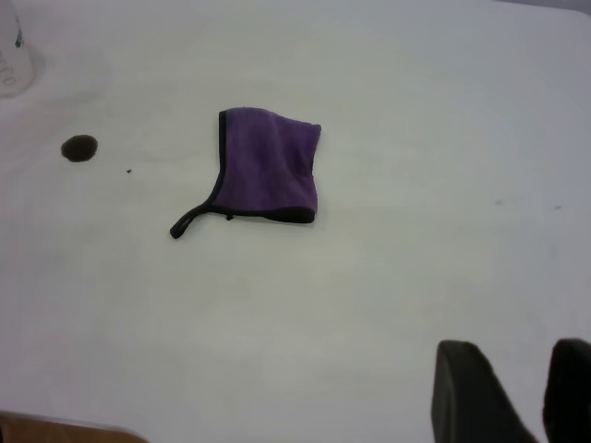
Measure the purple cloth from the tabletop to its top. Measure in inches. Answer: 0.7
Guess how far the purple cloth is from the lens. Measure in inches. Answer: 22.6
